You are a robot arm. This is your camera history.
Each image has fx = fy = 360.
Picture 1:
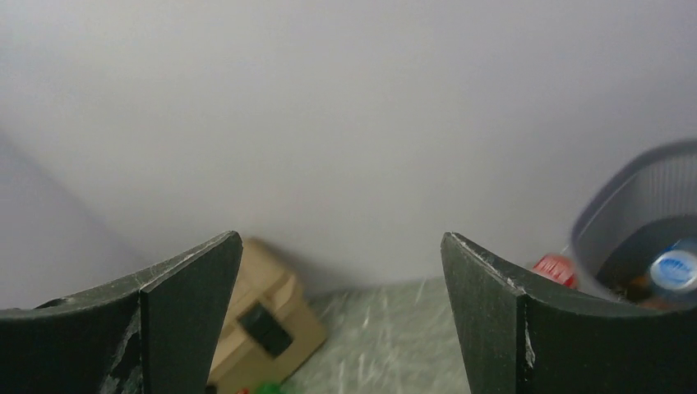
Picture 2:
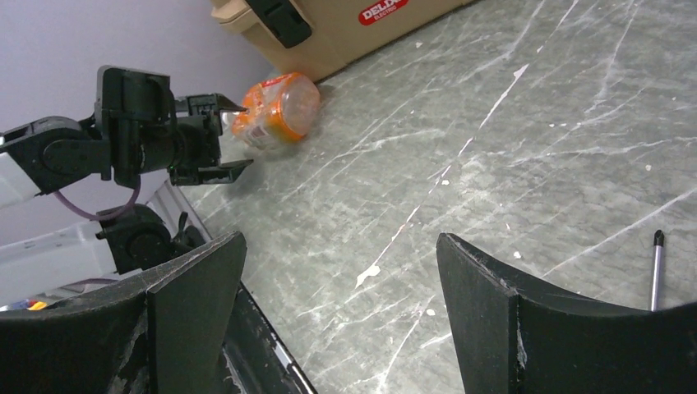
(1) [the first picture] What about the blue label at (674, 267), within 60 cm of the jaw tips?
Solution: yes
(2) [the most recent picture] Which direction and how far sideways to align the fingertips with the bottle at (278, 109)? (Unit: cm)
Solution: left 11.1 cm
